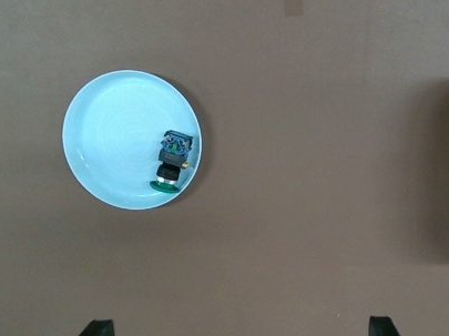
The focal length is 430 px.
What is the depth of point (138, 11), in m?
0.551
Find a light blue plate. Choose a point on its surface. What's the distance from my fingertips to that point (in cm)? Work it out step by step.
Where the fingertips would meet: at (244, 325), depth: about 16.4 cm
Light blue plate: at (119, 116), depth: about 57.5 cm
Forward = object depth - fingertip depth = 57.5 - 16.4 = 41.1 cm
Right of the fingertips: about -19.4 cm
Down from the fingertips: about -12.4 cm
Total distance = sqrt(forward^2 + right^2 + down^2) = sqrt(41.1^2 + (-19.4)^2 + (-12.4)^2) = 47.1 cm
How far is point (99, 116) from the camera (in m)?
0.575
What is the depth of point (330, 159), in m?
0.578
